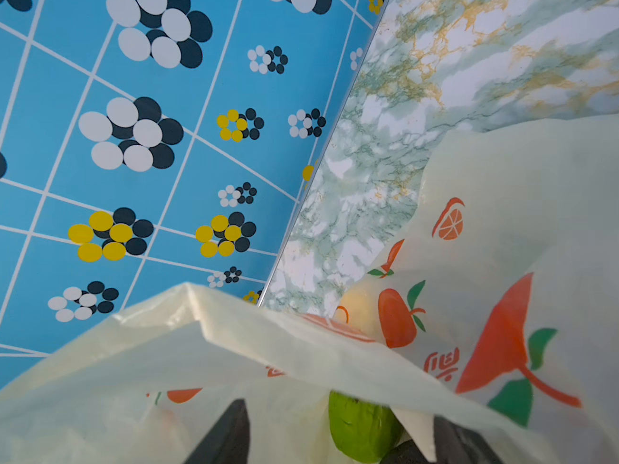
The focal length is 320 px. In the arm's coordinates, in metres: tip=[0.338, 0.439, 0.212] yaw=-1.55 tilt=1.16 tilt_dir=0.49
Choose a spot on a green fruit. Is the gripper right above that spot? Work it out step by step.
Green fruit: at (362, 430)
Where the gripper would land: (399, 414)
Error right in the image: about -0.124 m
Error up in the image: about -0.010 m
Image right, in the arm's axes = (cos(yaw), sin(yaw)) = (cos(-1.55), sin(-1.55)) = (0.021, -1.000)
Image up, in the arm's axes = (-sin(yaw), cos(yaw)) = (1.000, 0.021)
Move = error right * image right + error up * image up = -0.124 * (0.021, -1.000) + (-0.010) * (1.000, 0.021) = (-0.013, 0.124) m
Target = tip + move = (0.338, 0.439) + (-0.013, 0.124) = (0.325, 0.563) m
Length of the move = sqrt((-0.013)^2 + 0.124^2) = 0.125 m
Lined up (within 0.02 m)? 0.125 >= 0.02, so no
